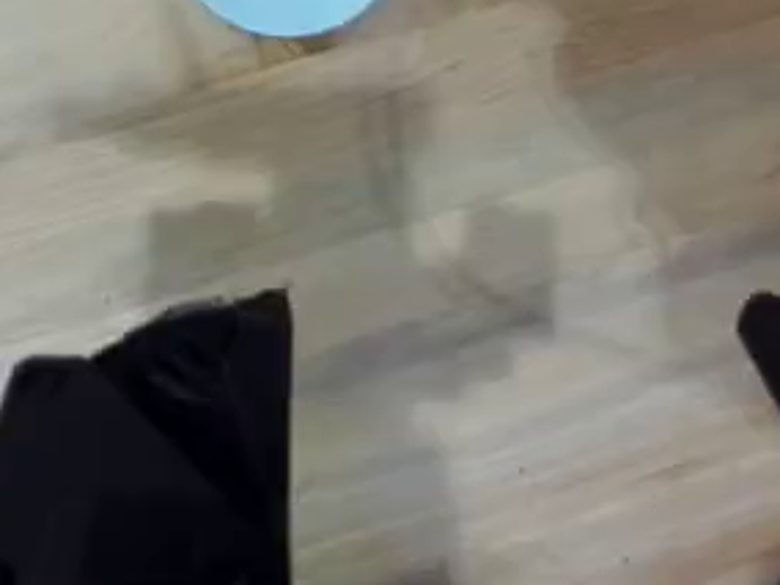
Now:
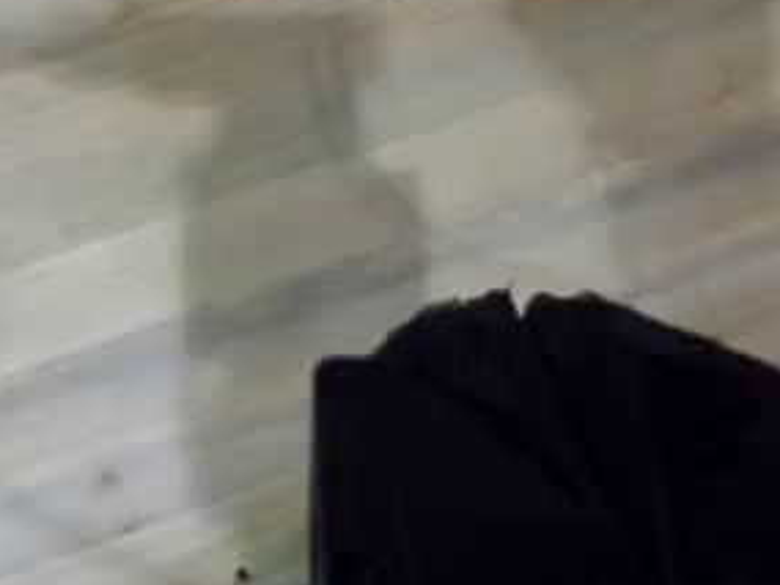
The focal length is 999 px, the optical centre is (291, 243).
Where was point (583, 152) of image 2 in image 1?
[637, 225]
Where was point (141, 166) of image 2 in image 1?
[202, 230]
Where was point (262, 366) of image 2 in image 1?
[312, 428]
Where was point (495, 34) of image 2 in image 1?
[547, 110]
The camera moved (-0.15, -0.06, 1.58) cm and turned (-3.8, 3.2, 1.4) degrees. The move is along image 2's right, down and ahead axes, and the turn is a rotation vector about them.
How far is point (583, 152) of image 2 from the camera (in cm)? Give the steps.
Same point in image 1: (637, 225)
Lens distortion: small
Corrected for the turn = (637, 225) rotated by (3.8, -3.2, -1.4) degrees = (575, 152)
Parallax in x = 575 − 583 = -8 px, too small to triangulate
Depth ≈ 48.7 cm
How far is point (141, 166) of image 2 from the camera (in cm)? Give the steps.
Same point in image 1: (202, 230)
Lens distortion: small
Corrected for the turn = (202, 230) rotated by (3.8, -3.2, -1.4) degrees = (144, 166)
Parallax in x = 144 − 141 = 3 px, too small to triangulate
Depth ≈ 46.0 cm
